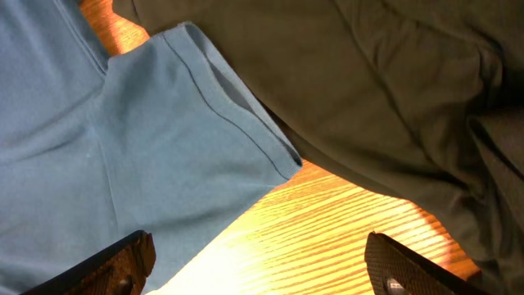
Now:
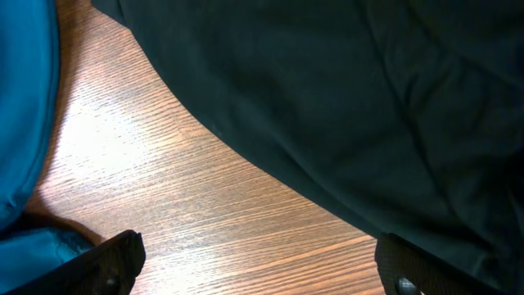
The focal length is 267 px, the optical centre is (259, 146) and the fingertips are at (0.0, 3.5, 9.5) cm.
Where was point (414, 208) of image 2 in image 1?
[395, 158]
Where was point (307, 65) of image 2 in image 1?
[288, 43]
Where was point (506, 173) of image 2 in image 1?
[468, 117]
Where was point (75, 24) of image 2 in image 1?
[101, 29]
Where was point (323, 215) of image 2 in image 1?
[317, 173]
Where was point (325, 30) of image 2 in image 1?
[300, 12]
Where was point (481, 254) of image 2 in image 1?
[457, 192]
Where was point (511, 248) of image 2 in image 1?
[482, 184]
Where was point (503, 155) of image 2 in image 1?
[463, 101]
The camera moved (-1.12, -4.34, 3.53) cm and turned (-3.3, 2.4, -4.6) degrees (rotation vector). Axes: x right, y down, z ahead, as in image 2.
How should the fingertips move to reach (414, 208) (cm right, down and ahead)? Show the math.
In image 1: (395, 158)
Lens distortion: small
With the camera's turn undone = (395, 158) rotated by (3.3, -2.4, 4.6) degrees = (380, 153)
Disparity in y = 153 - 208 = -55 px
Pixels from centre = 153 - 146 = 7 px
Depth = (focal length * move down - pixels from centre * move ahead) / disparity = (267 * (-4.34) - 7 * 3.53) / (-55) = (-1158.78 - 24.71) / (-55) = -1183.49 / (-55) = 21.5 cm
Right of the camera: about 12.7 cm
Down from the camera: about 5.0 cm
From the fingertips = (right, down, depth) - fingertips = (12.7, 5.0, 21.5) - (0.0, 3.5, 9.5) = (12.7, 1.5, 12.0) cm
Is that point where the fingertips would close? no
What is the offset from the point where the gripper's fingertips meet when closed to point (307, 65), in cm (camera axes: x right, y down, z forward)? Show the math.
In image 1: (288, 43)
Lens distortion: small
With the camera's turn undone = (288, 43) rotated by (3.3, -2.4, 4.6) degrees = (286, 28)
Disparity in y = 28 - 65 = -37 px
Pixels from centre = 28 - 146 = -118 px
Depth = (focal length * move down - pixels from centre * move ahead) / disparity = (267 * (-4.34) - (-118) * 3.53) / (-37) = (-1158.78 - (-416.54)) / (-37) = -742.24 / (-37) = 20.1 cm
Right of the camera = (x - centre x) * depth / focal length = (307 - 259) * 20.1 / 267 = 3.6 cm
Down from the camera = (y - centre y) * depth / focal length = (65 - 146) * 20.1 / 267 = -6.1 cm
From the fingertips = (right, down, depth) - fingertips = (3.6, -6.1, 20.1) - (0.0, 3.5, 9.5) = (3.6, -9.6, 10.6) cm
Is that point where the fingertips would close? no
